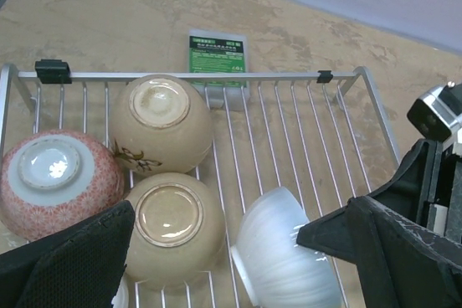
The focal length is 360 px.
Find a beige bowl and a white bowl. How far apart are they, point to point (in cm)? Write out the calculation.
Beige bowl: at (159, 123), depth ≈ 34.7 cm
White bowl: at (284, 272), depth ≈ 26.8 cm
Difference in the image plane ≈ 16.5 cm
Depth difference = 34.7 - 26.8 = 7.9 cm
Total distance = √(difference in the image plane² + depth difference²) = √(16.5² + 7.9²) = 18.3 cm
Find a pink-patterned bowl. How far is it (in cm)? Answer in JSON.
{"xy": [60, 171], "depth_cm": 31.0}
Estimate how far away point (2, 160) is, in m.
0.312
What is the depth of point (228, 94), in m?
0.472
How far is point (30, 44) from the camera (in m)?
0.470
